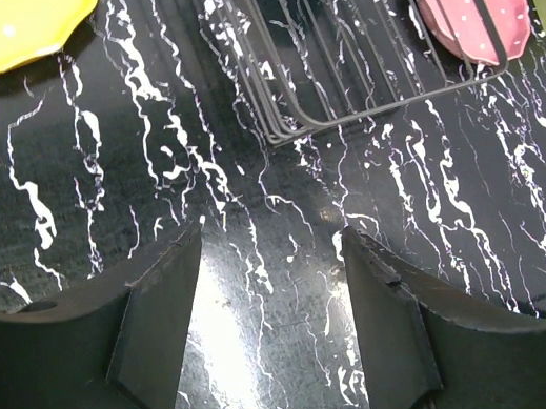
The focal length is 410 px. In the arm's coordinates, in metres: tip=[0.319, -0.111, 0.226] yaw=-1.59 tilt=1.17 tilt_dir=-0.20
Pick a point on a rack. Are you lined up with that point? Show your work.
Rack: at (334, 48)
Going straight down, the gripper lands at: (173, 268)
Error right in the picture ≈ 0.156 m
Error up in the picture ≈ 0.247 m
Picture right, in the arm's axes = (cos(yaw), sin(yaw)) = (cos(-1.59), sin(-1.59)) = (-0.019, -1.000)
Picture up, in the arm's axes = (-sin(yaw), cos(yaw)) = (1.000, -0.019)
Move = error right × picture right + error up × picture up = 0.156 × (-0.019, -1.000) + 0.247 × (1.000, -0.019) = (0.244, -0.161) m
Goal = tip + move = (0.319, -0.111) + (0.244, -0.161) = (0.563, -0.272) m
Distance to move = √(0.244² + (-0.161)²) = 0.292 m
Lined up (within 0.02 m)? 0.292 ≥ 0.02, so no
